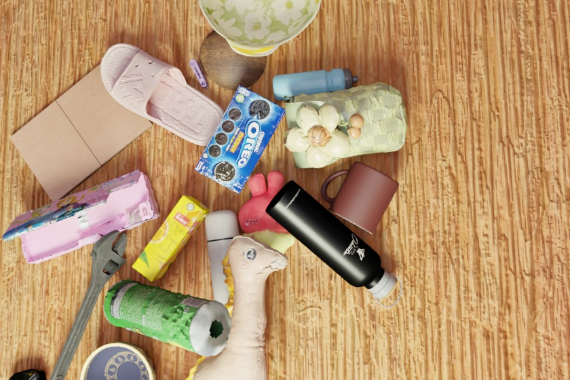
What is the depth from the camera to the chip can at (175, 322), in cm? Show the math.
Opposite edges: (103, 302), (229, 333)
Real size across the view: about 18.3 cm
Size in pixels = sqrt((229 - 103)^2 + (333 - 302)^2) = 130 px
Focal length: about 620 px
Depth = focal length * real size / size in pixels = 620 * 18.3 / 130 = 87.3 cm
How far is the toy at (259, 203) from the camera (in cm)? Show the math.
Opposite edges: (269, 171), (284, 252)
Real size across the view: about 12.5 cm
Size in pixels = sqrt((284 - 269)^2 + (252 - 171)^2) = 82 px
Depth = focal length * real size / size in pixels = 620 * 12.5 / 82 = 94.5 cm
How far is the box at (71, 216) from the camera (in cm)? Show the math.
Opposite edges: (3, 238), (150, 181)
Real size across the view: about 24.6 cm
Size in pixels = sqrt((150 - 3)^2 + (238 - 181)^2) = 158 px
Depth = focal length * real size / size in pixels = 620 * 24.6 / 158 = 96.5 cm
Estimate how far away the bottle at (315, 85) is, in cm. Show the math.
Opposite edges: (273, 89), (358, 78)
Real size across the view: about 13.3 cm
Size in pixels = sqrt((358 - 273)^2 + (89 - 78)^2) = 86 px
Depth = focal length * real size / size in pixels = 620 * 13.3 / 86 = 95.9 cm
